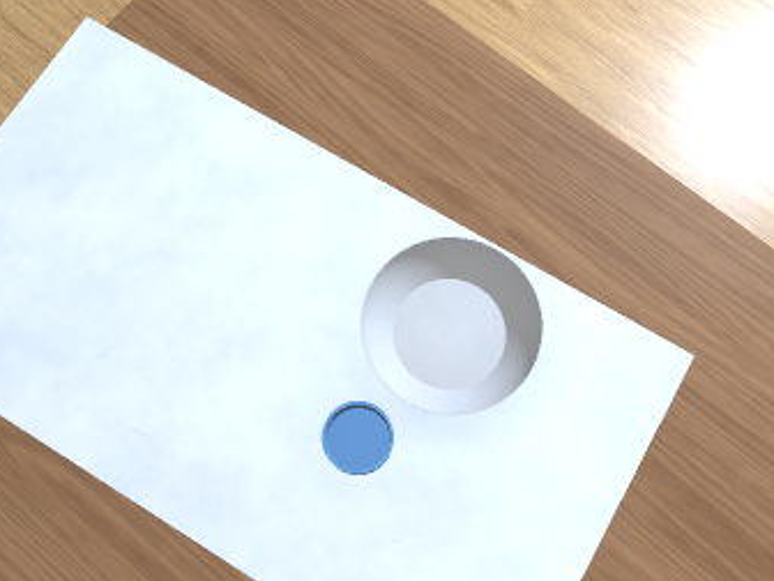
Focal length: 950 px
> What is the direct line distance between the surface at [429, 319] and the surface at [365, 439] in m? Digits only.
0.100
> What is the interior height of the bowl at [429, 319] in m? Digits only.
0.033
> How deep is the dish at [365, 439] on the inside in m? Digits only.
0.017
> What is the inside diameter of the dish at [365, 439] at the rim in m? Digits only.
0.046
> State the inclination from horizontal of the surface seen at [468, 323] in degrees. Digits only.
0
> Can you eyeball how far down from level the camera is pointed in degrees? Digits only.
75
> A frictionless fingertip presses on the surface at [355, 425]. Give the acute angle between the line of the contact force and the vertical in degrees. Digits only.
1
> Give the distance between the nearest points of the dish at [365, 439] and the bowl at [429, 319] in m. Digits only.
0.016
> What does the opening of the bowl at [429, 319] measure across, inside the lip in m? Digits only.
0.128
